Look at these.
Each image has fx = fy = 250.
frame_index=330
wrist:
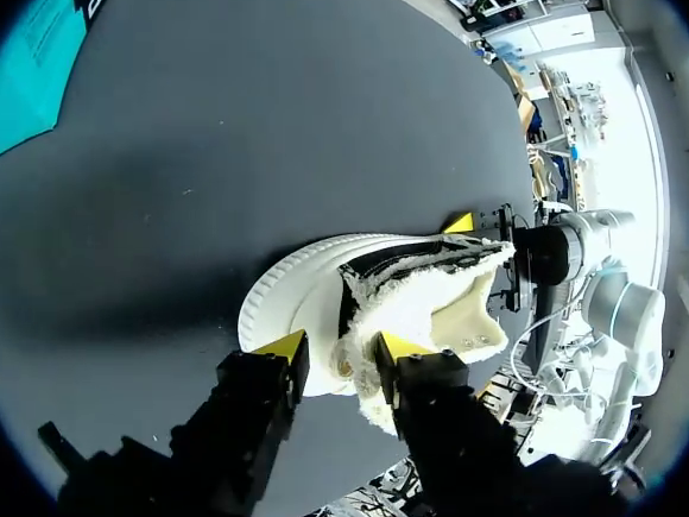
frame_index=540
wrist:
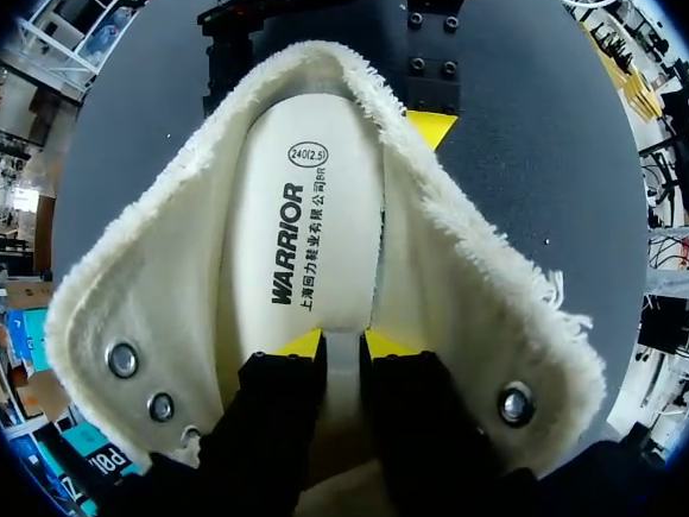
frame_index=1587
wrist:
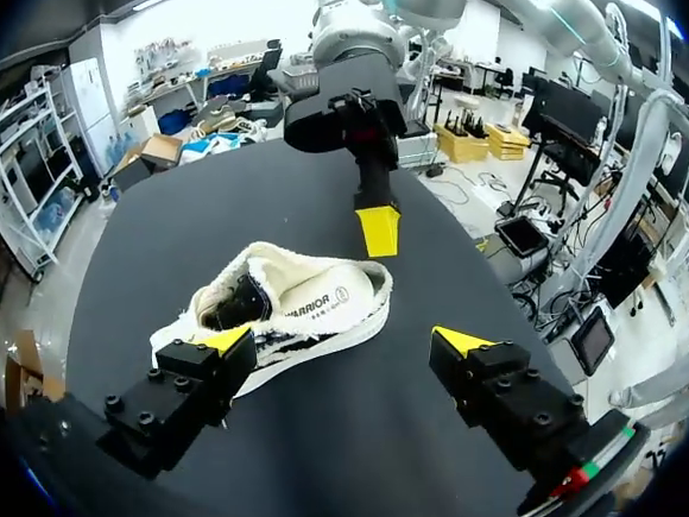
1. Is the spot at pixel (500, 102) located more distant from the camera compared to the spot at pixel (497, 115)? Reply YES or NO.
YES.
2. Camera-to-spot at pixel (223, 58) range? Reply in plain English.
About 2784 mm.
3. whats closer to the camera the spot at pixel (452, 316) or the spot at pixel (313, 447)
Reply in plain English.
The spot at pixel (313, 447) is closer.
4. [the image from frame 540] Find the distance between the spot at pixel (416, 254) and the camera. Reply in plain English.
88 mm from the camera.
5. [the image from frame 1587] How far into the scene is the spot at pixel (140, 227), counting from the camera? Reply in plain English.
Depth: 370 mm.
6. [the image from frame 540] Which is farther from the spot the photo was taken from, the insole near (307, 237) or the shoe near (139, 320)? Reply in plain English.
The insole is the farther one.
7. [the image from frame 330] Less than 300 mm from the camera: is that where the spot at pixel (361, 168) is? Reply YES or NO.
YES.
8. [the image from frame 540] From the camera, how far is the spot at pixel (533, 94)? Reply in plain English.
105 mm or so.
